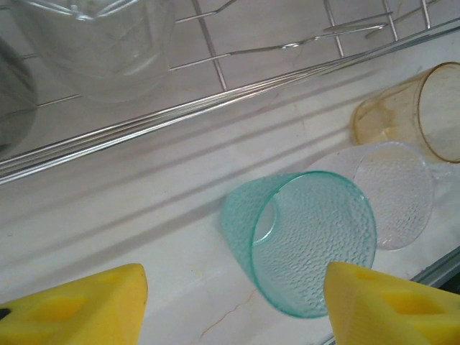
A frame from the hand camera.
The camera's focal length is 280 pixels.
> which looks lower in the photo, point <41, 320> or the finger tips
Point <41, 320>
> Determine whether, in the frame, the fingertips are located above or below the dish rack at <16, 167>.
Below
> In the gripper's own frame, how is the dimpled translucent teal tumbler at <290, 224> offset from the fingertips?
45 millimeters to the right, 63 millimeters down and 115 millimeters forward
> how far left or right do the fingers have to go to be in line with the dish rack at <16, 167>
143 millimeters to the left
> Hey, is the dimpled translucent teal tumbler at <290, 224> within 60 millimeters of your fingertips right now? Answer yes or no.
No
